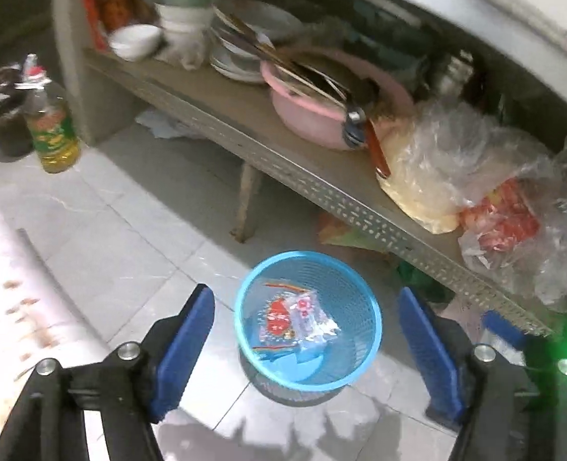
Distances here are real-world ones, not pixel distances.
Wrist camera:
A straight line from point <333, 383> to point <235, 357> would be 26.9 cm long.
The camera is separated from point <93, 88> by 74.3 cm.
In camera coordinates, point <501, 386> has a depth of 5.9 cm.
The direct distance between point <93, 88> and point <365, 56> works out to 77.9 cm.
